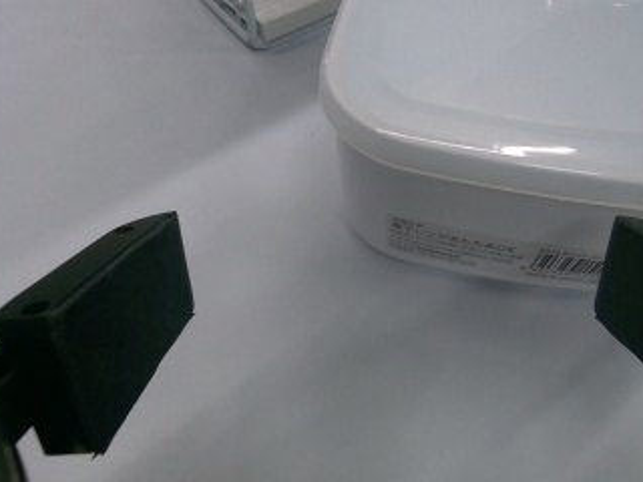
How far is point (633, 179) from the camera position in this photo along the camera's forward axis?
0.089 m

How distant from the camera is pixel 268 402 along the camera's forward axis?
12.9 cm

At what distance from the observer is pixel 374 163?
0.108 meters

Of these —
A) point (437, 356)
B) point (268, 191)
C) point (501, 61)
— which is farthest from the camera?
point (268, 191)

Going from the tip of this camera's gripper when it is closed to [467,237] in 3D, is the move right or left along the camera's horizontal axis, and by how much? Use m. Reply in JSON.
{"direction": "right", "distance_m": 0.021}

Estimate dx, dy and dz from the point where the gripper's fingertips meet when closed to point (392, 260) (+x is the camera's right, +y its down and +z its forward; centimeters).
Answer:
(0.4, 0.5, 3.9)

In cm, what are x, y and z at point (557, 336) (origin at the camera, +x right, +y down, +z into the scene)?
(7.4, 3.0, 13.0)

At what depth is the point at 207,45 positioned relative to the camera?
0.220 metres

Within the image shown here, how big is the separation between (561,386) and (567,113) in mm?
78

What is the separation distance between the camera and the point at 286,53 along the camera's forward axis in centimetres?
21.2

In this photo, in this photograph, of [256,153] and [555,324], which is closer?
[555,324]

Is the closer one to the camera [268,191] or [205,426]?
[205,426]

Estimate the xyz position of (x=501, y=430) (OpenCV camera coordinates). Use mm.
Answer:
(51, 54, 118)

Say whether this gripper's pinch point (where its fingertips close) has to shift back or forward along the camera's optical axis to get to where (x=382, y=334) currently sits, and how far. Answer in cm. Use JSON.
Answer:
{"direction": "forward", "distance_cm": 2.6}

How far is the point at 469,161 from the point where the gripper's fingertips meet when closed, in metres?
0.028

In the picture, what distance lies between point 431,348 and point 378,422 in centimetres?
2.7

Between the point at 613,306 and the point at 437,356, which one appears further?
the point at 437,356

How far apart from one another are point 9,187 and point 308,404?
14.7 centimetres

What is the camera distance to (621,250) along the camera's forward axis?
0.265 feet

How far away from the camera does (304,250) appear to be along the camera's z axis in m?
0.155

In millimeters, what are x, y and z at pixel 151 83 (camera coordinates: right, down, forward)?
(-77, -73, 208)

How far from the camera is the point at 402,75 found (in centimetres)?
10.8

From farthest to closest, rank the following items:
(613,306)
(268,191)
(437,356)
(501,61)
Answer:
(268,191) → (437,356) → (501,61) → (613,306)

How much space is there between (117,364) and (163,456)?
0.065m

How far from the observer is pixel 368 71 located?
0.358 ft

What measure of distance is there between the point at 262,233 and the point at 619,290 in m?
0.113

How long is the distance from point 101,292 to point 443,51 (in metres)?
0.097
